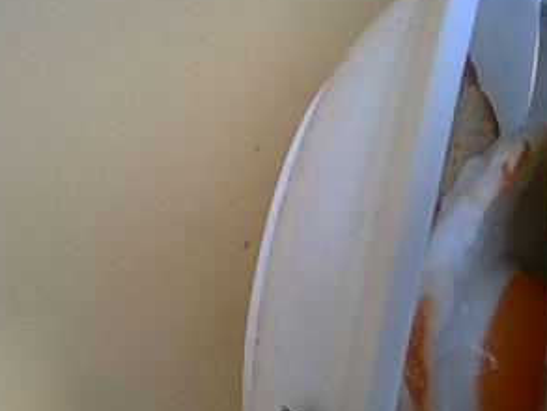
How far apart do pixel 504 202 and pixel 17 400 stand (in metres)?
0.09

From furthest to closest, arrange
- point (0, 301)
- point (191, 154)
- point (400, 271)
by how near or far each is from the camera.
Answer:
point (191, 154)
point (0, 301)
point (400, 271)

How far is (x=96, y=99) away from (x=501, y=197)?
7.1cm

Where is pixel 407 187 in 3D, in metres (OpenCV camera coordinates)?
(0.013, -0.002, 0.071)

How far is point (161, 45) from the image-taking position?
0.460ft

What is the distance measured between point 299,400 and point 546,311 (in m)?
0.05

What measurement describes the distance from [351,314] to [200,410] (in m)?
0.08

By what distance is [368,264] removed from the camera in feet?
0.26

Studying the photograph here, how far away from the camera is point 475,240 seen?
0.13 m

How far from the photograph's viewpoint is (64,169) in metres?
0.12

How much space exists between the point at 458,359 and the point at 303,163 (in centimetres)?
4.4

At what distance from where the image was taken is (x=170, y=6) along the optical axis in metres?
0.14

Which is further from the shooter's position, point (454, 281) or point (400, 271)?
point (454, 281)

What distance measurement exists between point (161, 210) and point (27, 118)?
33mm

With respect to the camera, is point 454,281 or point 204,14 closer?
point 454,281

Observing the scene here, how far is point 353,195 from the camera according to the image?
3.55 inches

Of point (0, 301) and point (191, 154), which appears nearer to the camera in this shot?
point (0, 301)

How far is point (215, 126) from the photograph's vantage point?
0.501ft

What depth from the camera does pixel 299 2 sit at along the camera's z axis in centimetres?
17.7

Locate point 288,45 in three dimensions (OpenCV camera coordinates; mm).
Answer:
(3, -36, 173)

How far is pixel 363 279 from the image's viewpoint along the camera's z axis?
80 millimetres

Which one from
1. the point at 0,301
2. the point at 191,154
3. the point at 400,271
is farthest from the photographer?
the point at 191,154

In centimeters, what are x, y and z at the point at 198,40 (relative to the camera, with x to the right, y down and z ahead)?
(-1.5, -3.2, 14.8)
